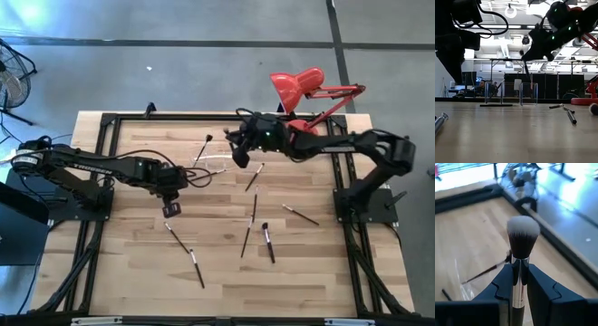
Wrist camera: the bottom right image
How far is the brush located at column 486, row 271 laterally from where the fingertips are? 55 millimetres to the left.
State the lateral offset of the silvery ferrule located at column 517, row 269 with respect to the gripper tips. 4 millimetres to the left.
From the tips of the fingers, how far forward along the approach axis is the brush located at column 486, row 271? ~183 millimetres.
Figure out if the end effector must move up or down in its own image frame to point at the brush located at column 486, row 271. Down.
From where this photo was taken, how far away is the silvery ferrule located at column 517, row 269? ~95 millimetres.
